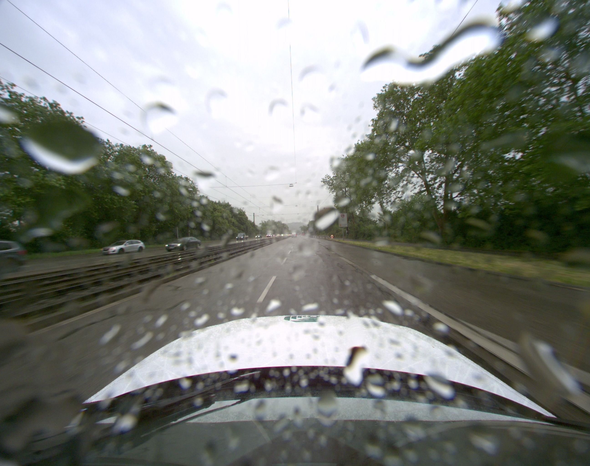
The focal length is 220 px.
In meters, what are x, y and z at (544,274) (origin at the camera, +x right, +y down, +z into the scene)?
(8.00, 1.39, 7.20)

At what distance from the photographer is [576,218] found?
1244 centimetres

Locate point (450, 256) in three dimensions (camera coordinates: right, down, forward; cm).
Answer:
(840, 138, 1227)

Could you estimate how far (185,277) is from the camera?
26.5 feet

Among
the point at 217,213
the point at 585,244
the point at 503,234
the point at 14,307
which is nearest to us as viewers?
the point at 14,307

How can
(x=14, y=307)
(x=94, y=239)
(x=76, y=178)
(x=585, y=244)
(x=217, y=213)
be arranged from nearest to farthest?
1. (x=14, y=307)
2. (x=585, y=244)
3. (x=76, y=178)
4. (x=94, y=239)
5. (x=217, y=213)

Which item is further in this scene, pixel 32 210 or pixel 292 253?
pixel 32 210

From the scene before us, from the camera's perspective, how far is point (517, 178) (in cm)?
1199

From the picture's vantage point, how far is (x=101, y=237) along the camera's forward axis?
35.5m

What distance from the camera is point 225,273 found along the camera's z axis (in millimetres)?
8484

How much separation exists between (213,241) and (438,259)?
59.2 meters

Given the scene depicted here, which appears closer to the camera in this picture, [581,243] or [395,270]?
[395,270]

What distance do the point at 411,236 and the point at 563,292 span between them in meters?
22.6

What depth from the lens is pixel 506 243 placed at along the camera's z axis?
51.7 feet

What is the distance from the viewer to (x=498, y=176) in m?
15.3

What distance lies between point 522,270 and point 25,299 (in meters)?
15.1

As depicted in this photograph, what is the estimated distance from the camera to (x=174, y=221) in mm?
44442

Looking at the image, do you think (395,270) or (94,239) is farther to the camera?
(94,239)

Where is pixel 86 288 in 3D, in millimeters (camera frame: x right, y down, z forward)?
(-6797, 1786, 7046)

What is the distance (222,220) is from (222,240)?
6.55 metres

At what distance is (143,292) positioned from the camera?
6.04 m

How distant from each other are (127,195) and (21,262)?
23.5 meters

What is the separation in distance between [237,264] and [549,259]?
15.1m
